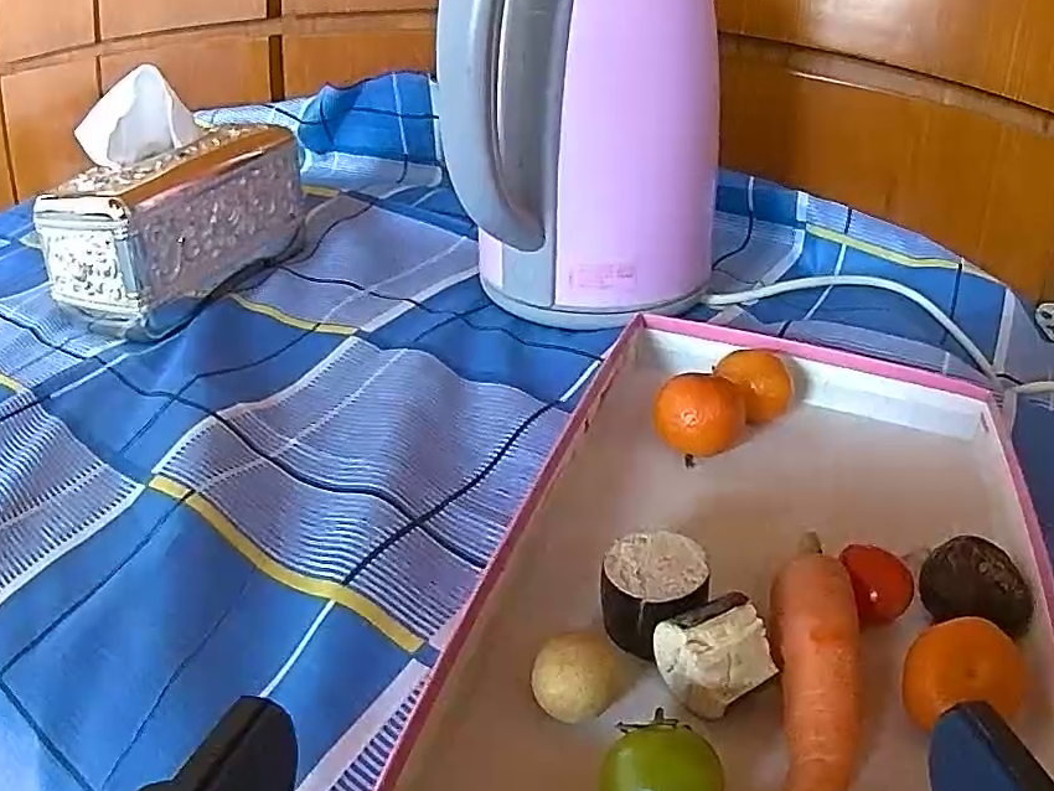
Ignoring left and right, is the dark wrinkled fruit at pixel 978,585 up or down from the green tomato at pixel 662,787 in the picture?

Up

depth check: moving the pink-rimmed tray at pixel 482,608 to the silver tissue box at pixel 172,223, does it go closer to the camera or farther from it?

Farther

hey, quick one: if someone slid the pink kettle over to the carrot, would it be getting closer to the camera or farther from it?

Closer

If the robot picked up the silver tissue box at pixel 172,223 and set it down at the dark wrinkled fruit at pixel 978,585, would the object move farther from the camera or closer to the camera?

Closer

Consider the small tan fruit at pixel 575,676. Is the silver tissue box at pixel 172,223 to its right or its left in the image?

Left

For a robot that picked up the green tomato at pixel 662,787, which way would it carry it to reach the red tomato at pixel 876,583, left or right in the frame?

Right

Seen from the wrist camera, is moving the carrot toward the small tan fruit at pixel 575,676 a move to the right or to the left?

Left

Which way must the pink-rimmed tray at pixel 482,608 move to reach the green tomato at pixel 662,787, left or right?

Right

